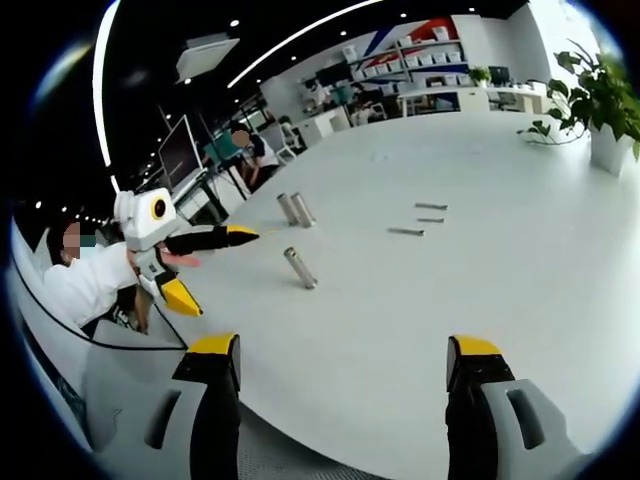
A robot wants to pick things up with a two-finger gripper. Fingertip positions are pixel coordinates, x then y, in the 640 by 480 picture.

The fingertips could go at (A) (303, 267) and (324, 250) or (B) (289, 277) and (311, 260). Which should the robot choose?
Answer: B

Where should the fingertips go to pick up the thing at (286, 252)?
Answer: [[282, 278], [317, 257]]

